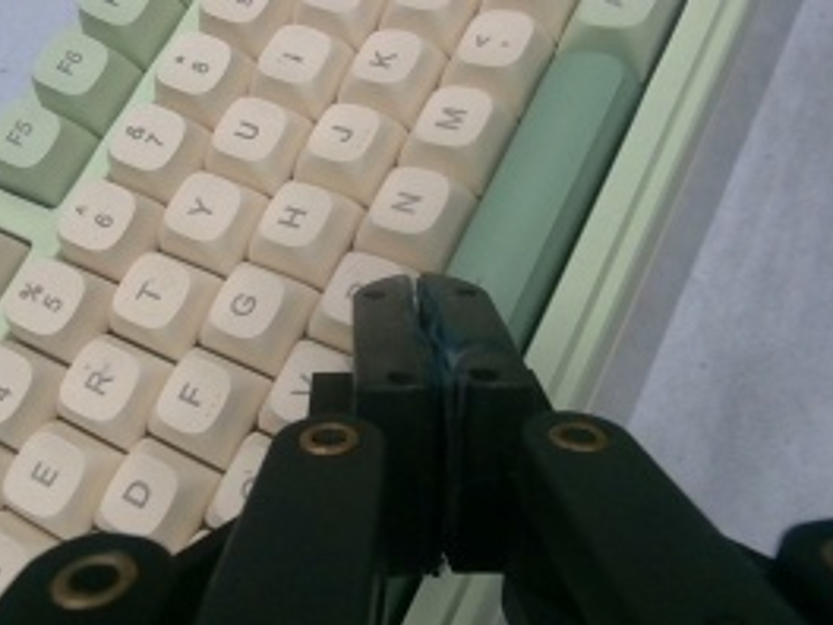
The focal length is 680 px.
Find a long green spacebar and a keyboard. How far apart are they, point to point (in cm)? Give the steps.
Long green spacebar: at (509, 257), depth ≈ 11.5 cm
Keyboard: at (254, 153), depth ≈ 13.3 cm
Difference in the image plane ≈ 5.2 cm
Depth difference = 13.3 - 11.5 = 1.8 cm
Straight-line distance = sqrt(difference in the image plane^2 + depth difference^2) = sqrt(5.2^2 + 1.8^2) = 5.5 cm
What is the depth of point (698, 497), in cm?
12.1
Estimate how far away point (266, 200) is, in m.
0.134
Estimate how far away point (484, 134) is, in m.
0.124
